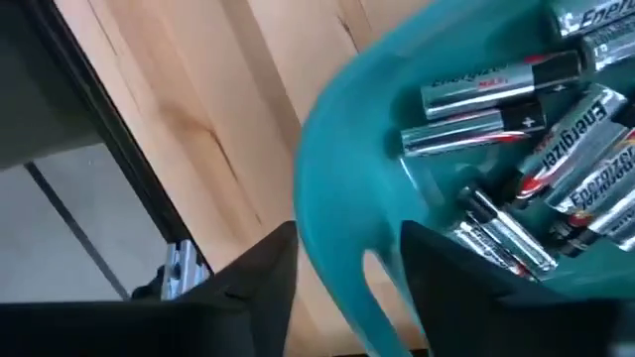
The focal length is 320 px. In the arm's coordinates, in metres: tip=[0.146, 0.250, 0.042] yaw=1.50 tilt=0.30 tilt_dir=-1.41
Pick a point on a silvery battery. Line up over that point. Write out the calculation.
Silvery battery: pixel (580, 15)
Spot straight below the gripper: (374, 180)
Error right in the image ≈ 0.060 m
Error up in the image ≈ 0.067 m
Image right, in the arm's axes = (cos(yaw), sin(yaw)) = (cos(1.50), sin(1.50)) = (0.071, 0.997)
Image up, in the arm's axes = (-sin(yaw), cos(yaw)) = (-0.997, 0.071)
Move = error right * image right + error up * image up = 0.060 * (0.071, 0.997) + 0.067 * (-0.997, 0.071) = (-0.063, 0.065) m
New position = tip + move = (0.146, 0.250) + (-0.063, 0.065) = (0.083, 0.315) m
Length of the move = sqrt((-0.063)^2 + 0.065^2) = 0.091 m
Lined up before moving (within 0.02 m)? 0.091 >= 0.02, so no
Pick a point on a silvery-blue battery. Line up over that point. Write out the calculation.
Silvery-blue battery: pixel (589, 129)
Spot straight below the gripper: (374, 180)
Error right in the image ≈ 0.073 m
Error up in the image ≈ 0.033 m
Image right, in the arm's axes = (cos(yaw), sin(yaw)) = (cos(1.50), sin(1.50)) = (0.071, 0.997)
Image up, in the arm's axes = (-sin(yaw), cos(yaw)) = (-0.997, 0.071)
Move = error right * image right + error up * image up = 0.073 * (0.071, 0.997) + 0.033 * (-0.997, 0.071) = (-0.028, 0.075) m
New position = tip + move = (0.146, 0.250) + (-0.028, 0.075) = (0.118, 0.325) m
Length of the move = sqrt((-0.028)^2 + 0.075^2) = 0.080 m
Lined up before moving (within 0.02 m)? 0.080 >= 0.02, so no
